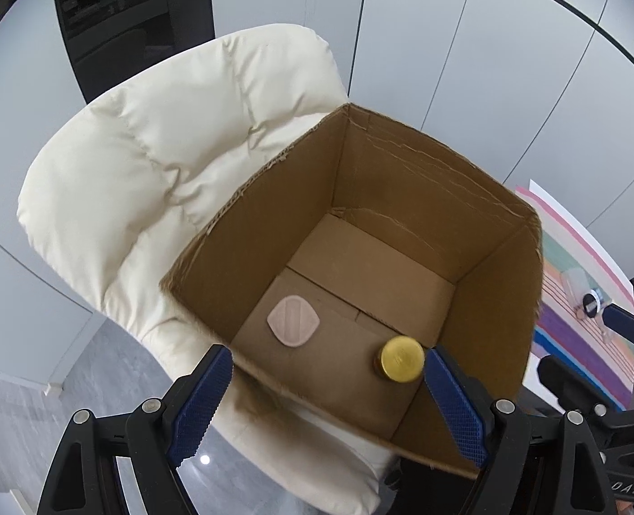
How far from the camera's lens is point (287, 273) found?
416 millimetres

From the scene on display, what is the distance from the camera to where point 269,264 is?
0.35m

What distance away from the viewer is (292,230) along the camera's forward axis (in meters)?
0.37

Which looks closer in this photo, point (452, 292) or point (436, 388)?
point (436, 388)

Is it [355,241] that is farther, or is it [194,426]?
[355,241]

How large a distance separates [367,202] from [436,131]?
3.206 feet

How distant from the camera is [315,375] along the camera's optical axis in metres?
0.34

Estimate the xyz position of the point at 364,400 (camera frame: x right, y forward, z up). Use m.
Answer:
(0.064, 0.334, -0.192)

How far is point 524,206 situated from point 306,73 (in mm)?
353

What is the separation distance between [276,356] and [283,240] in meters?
0.16

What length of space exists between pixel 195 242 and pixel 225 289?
90 mm

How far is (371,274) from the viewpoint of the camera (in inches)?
16.82

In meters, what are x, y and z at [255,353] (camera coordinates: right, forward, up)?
(-0.085, 0.353, -0.130)

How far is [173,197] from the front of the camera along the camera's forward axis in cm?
32.7

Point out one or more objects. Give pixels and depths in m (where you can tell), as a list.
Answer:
- yellow lid [402,358]: 0.301 m
- pink rounded case [293,322]: 0.360 m
- striped colourful cloth [570,342]
- cream padded chair [149,173]: 0.275 m
- open cardboard box [428,164]: 0.309 m

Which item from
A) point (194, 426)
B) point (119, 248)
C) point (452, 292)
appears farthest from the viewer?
point (452, 292)

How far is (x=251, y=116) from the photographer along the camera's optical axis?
0.36 metres

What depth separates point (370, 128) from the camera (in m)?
0.31
